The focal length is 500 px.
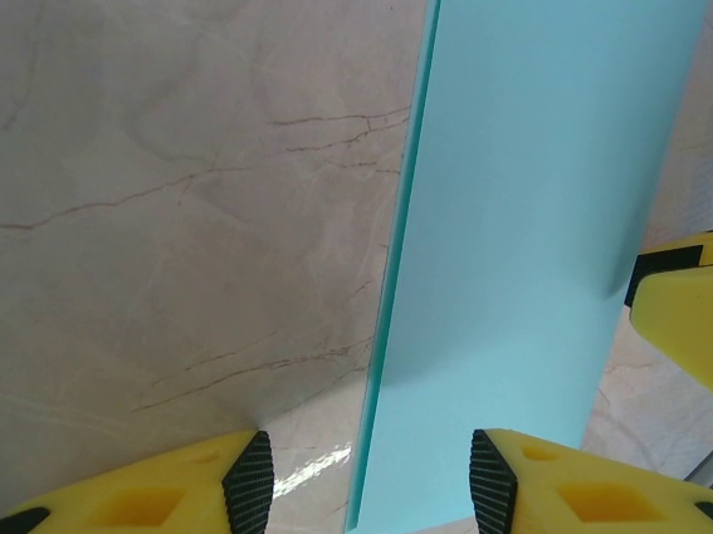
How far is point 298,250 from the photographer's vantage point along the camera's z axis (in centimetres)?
8.5

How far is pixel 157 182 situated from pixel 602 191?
120 mm

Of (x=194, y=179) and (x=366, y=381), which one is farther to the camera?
(x=366, y=381)

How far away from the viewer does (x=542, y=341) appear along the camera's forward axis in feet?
0.468

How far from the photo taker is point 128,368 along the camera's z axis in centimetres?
7.4

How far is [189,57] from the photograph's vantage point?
6.6 centimetres

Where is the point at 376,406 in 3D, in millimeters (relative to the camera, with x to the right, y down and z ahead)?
(4, 31, 109)

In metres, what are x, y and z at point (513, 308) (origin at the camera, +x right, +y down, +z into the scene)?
(0.041, 0.011, 0.129)

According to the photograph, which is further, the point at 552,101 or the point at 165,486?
the point at 552,101

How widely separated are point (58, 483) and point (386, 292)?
2.48 inches

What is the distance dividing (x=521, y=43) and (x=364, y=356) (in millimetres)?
73

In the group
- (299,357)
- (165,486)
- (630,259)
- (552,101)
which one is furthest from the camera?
(630,259)

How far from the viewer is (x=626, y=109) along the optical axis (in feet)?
0.436

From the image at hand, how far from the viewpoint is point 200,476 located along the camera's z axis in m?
0.070

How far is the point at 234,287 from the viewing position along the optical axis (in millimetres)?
80

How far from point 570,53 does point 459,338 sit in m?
0.071

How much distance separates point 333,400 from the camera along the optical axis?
0.100m

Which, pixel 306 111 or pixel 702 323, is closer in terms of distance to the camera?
pixel 306 111

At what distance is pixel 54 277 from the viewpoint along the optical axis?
6.5cm

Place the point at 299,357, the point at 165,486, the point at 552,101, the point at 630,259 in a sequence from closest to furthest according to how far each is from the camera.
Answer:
the point at 165,486 < the point at 299,357 < the point at 552,101 < the point at 630,259

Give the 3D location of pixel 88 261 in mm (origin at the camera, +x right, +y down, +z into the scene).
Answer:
(-36, -1, 66)

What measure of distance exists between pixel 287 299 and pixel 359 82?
39 mm
